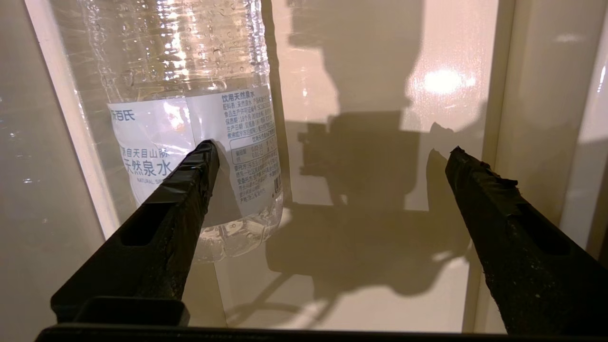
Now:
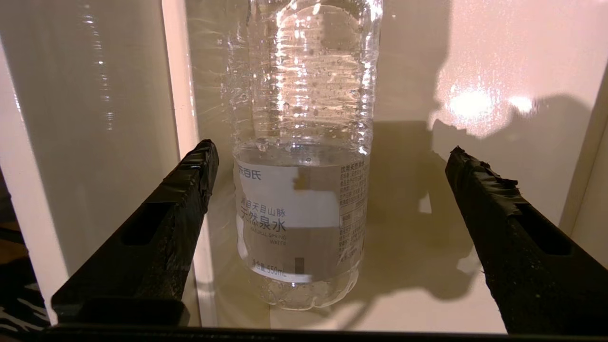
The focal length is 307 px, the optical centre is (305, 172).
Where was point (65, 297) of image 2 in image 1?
on the gripper
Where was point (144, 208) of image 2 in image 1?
on the gripper
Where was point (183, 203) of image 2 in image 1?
on the gripper
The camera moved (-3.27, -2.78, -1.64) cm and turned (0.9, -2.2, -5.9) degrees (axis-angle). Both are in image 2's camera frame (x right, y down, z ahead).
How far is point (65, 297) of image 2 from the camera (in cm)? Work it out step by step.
In image 1: it moves with the camera, so can't triangulate
Estimated depth ≈ 6.0 cm
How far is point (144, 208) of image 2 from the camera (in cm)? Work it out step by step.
In image 1: it moves with the camera, so can't triangulate
Estimated depth ≈ 8.7 cm
